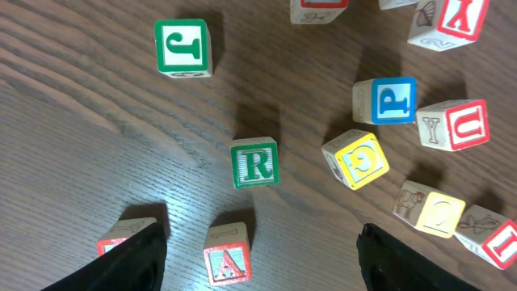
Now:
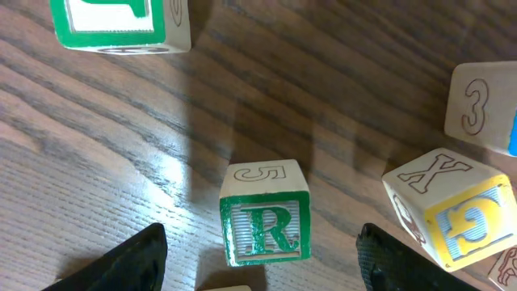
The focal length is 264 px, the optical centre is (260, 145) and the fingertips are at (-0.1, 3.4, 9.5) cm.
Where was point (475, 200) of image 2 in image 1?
[361, 147]
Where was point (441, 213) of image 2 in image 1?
[345, 155]
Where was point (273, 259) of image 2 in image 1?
[258, 183]
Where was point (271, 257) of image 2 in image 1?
[257, 182]
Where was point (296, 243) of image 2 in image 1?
[271, 174]
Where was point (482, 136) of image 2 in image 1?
[364, 117]
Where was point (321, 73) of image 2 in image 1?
[282, 88]
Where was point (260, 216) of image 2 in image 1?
[251, 158]
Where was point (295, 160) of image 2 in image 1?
[270, 137]
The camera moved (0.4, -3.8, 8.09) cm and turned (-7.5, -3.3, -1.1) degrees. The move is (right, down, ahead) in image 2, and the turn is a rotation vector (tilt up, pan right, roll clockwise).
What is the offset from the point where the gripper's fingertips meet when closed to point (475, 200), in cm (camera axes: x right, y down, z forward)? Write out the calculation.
Same point in image 1: (361, 147)
Lens distortion: small
Without the rotation = (361, 147) rotated by (7.5, 3.3, 1.1) degrees = (380, 114)
Parallax in x = 380 - 475 = -95 px
Pixels from centre = 380 - 260 = 120 px
Depth = (focal length * move right - pixels from centre * move ahead) / parallax = (264 * 0.4 - 120 * 8.09) / (-95) = (105.6 - 970.8) / (-95) = -865.2 / (-95) = 9.1 cm
Right of the camera = (x - centre x) * depth / focal length = (475 - 260) * 9.1 / 264 = 7.4 cm
Down from the camera = (y - centre y) * depth / focal length = (200 - 145) * 9.1 / 264 = 1.9 cm
From the fingertips = (right, down, depth) - fingertips = (7.4, 1.9, 9.1) - (-0.1, 3.4, 9.5) = (7.5, -1.5, -0.4) cm
Between the fingers? no
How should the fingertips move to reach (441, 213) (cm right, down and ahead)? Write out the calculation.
Same point in image 1: (345, 155)
Lens distortion: small
Without the rotation = (345, 155) rotated by (7.5, 3.3, 1.1) degrees = (363, 122)
Parallax in y = 122 - 213 = -91 px
Pixels from centre = 122 - 145 = -23 px
Depth = (focal length * move down - pixels from centre * move ahead) / parallax = (264 * (-3.8) - (-23) * 8.09) / (-91) = (-1003.2 - (-186.07)) / (-91) = -817.13 / (-91) = 9.0 cm
Right of the camera = (x - centre x) * depth / focal length = (441 - 260) * 9.0 / 264 = 6.2 cm
Down from the camera = (y - centre y) * depth / focal length = (213 - 145) * 9.0 / 264 = 2.3 cm
From the fingertips = (right, down, depth) - fingertips = (6.2, 2.3, 9.0) - (-0.1, 3.4, 9.5) = (6.3, -1.1, -0.5) cm
Between the fingers? no
